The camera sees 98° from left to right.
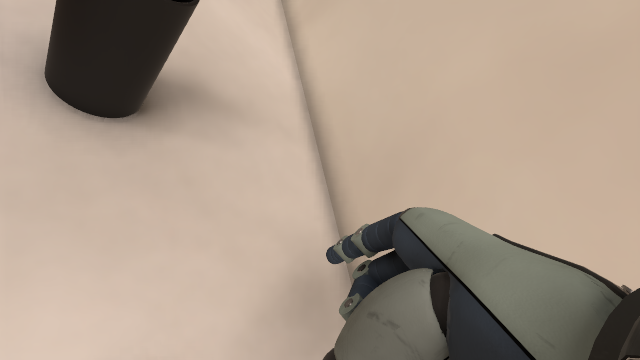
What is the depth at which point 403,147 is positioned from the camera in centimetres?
36.2

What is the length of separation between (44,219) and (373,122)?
0.360 m

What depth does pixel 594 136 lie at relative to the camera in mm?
233

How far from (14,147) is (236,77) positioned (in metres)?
0.276

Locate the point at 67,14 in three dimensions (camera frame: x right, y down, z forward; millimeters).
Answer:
(-168, -110, 187)

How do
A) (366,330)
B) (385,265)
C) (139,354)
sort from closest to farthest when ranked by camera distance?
(366,330) → (385,265) → (139,354)

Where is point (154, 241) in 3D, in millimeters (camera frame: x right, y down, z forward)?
(-135, 50, 229)

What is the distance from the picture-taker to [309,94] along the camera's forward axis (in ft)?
1.770

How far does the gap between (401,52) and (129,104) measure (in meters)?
0.344

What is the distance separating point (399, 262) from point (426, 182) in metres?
0.220

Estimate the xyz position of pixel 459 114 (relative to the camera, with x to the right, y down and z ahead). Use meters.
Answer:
(0.159, -0.075, 0.319)

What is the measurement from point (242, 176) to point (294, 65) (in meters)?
0.350

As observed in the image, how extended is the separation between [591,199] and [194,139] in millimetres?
372

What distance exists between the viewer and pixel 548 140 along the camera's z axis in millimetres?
255

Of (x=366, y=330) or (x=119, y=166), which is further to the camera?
(x=119, y=166)

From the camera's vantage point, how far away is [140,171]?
0.250 metres

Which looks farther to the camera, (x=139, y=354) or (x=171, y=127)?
(x=171, y=127)

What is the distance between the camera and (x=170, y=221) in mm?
246

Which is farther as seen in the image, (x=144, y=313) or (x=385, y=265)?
(x=144, y=313)

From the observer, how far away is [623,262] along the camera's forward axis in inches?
8.09

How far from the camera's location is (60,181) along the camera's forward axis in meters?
0.205

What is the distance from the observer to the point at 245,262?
277 mm

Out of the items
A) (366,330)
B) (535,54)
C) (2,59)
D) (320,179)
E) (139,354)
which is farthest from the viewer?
(320,179)
